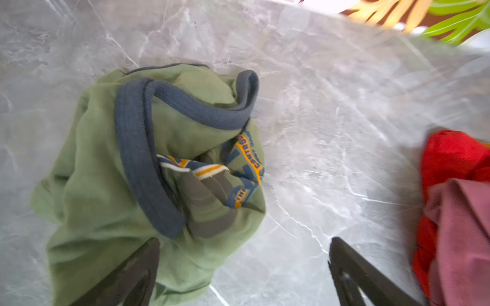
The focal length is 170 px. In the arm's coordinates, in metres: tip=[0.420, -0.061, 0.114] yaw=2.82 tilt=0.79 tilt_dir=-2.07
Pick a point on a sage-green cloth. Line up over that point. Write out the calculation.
Sage-green cloth: at (227, 219)
Where the gripper would land: (233, 238)
Offset right in the image: about -0.007 m
Offset up in the image: about 0.014 m
Image right, in the arm's axes = (cos(yaw), sin(yaw)) = (cos(2.82), sin(2.82)) = (-0.949, 0.316)
Image up, in the arm's axes = (-sin(yaw), cos(yaw)) = (-0.316, -0.949)
Move = offset right * image right + offset up * image up = -0.007 * (-0.949, 0.316) + 0.014 * (-0.316, -0.949) = (0.002, -0.015) m
Target = tip + move = (0.420, -0.061) + (0.002, -0.015) = (0.422, -0.076) m
Distance to move = sqrt(0.002^2 + (-0.015)^2) = 0.015 m
Lined up already (within 0.02 m)? 0.015 < 0.02, so yes
